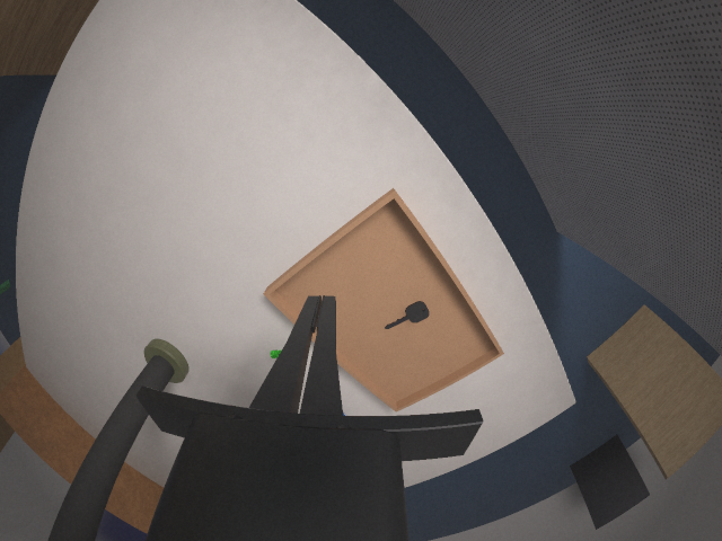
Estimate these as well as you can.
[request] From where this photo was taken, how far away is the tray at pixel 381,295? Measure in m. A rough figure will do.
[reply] 0.34
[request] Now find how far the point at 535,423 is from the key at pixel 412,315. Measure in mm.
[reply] 448
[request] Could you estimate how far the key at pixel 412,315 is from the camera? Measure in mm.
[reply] 348
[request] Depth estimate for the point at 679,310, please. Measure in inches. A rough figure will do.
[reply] 14
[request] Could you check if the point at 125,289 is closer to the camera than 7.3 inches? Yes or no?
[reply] no
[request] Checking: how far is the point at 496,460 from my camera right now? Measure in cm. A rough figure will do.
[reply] 166
